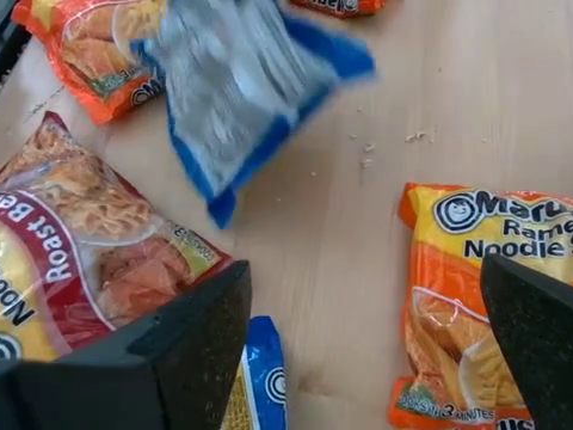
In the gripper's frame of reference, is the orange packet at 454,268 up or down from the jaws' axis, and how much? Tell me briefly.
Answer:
Move 2.4 cm down.
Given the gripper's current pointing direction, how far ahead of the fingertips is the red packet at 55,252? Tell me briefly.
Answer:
5.5 cm in the pointing direction.
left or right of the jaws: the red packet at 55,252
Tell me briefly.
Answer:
My answer: left.
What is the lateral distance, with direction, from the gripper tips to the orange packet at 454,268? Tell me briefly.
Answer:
Around 4.3 cm right.
